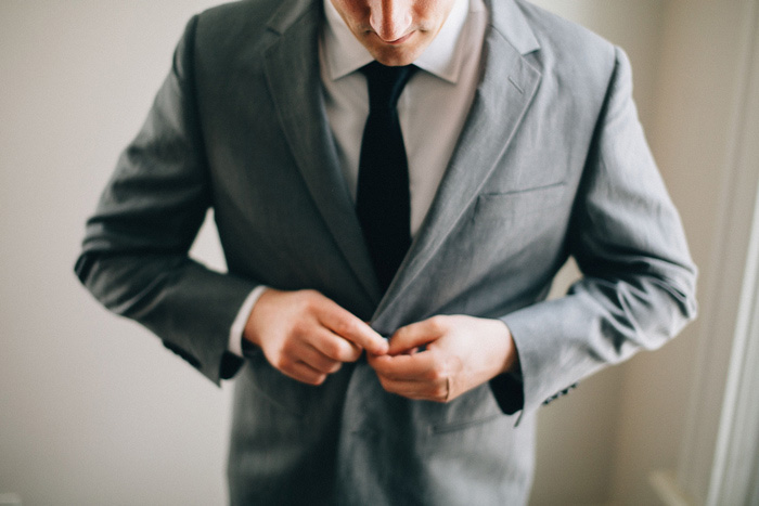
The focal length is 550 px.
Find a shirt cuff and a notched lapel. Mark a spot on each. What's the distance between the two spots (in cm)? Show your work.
Shirt cuff: at (243, 321), depth ≈ 63.4 cm
Notched lapel: at (472, 156), depth ≈ 58.4 cm
Offset in the image plane ≈ 31.2 cm
Depth offset = 63.4 − 58.4 = 5.0 cm
Total distance = √(offset in the image plane² + depth offset²) = √(31.2² + 5.0²) = 31.6 cm
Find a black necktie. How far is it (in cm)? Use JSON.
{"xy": [384, 172], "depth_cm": 61.7}
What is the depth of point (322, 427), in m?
0.698
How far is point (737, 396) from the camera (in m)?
0.875
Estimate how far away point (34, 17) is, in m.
0.900
